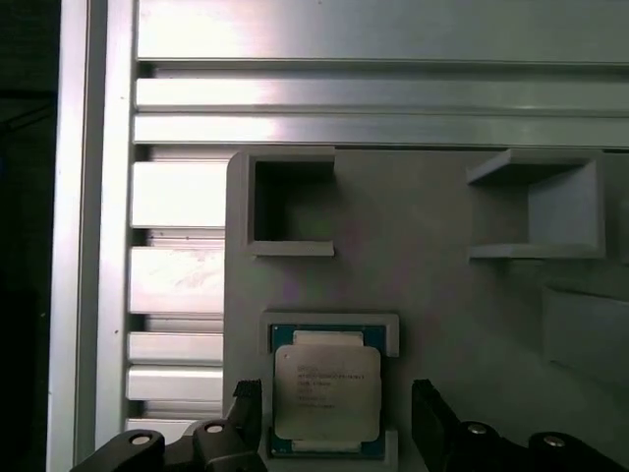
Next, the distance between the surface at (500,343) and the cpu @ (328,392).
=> 79 mm
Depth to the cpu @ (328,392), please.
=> 155 mm
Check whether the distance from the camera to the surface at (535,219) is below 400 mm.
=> yes
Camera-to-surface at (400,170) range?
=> 175 mm
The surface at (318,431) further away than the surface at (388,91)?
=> no
